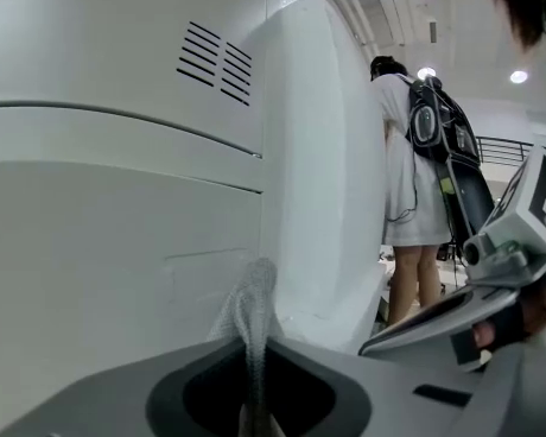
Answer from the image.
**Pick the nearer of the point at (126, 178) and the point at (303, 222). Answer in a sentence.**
The point at (126, 178) is closer to the camera.

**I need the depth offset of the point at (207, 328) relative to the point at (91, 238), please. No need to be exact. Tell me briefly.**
Around 0.05 m deeper.

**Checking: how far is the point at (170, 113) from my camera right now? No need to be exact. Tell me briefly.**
About 0.09 m.

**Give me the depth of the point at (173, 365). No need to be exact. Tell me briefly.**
Roughly 0.05 m from the viewpoint.

